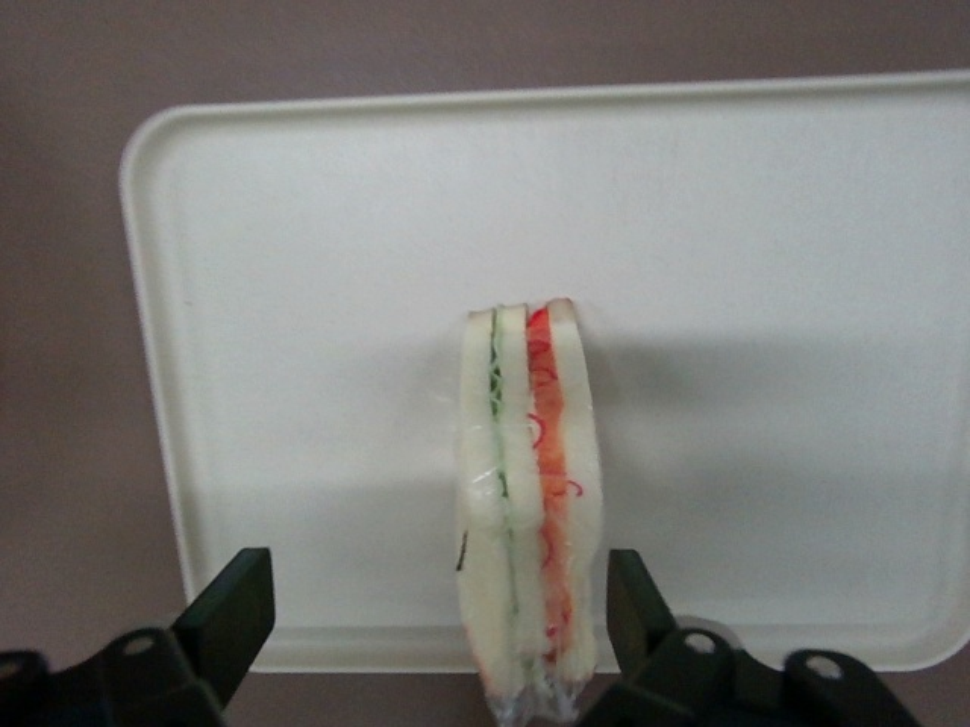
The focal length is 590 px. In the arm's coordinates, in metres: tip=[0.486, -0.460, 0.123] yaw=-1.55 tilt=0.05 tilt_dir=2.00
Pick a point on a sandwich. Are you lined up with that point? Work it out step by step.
Sandwich: at (523, 502)
Going straight down, the gripper lands at: (460, 495)
Error right in the picture: about 0.022 m
Error up in the picture: about 0.000 m
Picture right, in the arm's axes = (cos(yaw), sin(yaw)) = (cos(-1.55), sin(-1.55)) = (0.021, -1.000)
Picture up, in the arm's axes = (-sin(yaw), cos(yaw)) = (1.000, 0.021)
Move = error right * picture right + error up * picture up = 0.022 * (0.021, -1.000) + 0.000 * (1.000, 0.021) = (0.000, -0.022) m
New position = tip + move = (0.486, -0.460) + (0.000, -0.022) = (0.486, -0.482) m
Length of the move = sqrt(0.000^2 + (-0.022)^2) = 0.022 m
Lined up (within 0.02 m)? 0.022 >= 0.02, so no
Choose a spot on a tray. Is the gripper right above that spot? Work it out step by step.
Tray: at (303, 303)
Going straight down, the gripper lands at: (460, 495)
Error right in the picture: about -0.075 m
Error up in the picture: about 0.064 m
Picture right, in the arm's axes = (cos(yaw), sin(yaw)) = (cos(-1.55), sin(-1.55)) = (0.021, -1.000)
Picture up, in the arm's axes = (-sin(yaw), cos(yaw)) = (1.000, 0.021)
Move = error right * picture right + error up * picture up = -0.075 * (0.021, -1.000) + 0.064 * (1.000, 0.021) = (0.062, 0.076) m
New position = tip + move = (0.486, -0.460) + (0.062, 0.076) = (0.548, -0.384) m
Length of the move = sqrt(0.062^2 + 0.076^2) = 0.098 m
Lined up (within 0.02 m)? 0.098 >= 0.02, so no
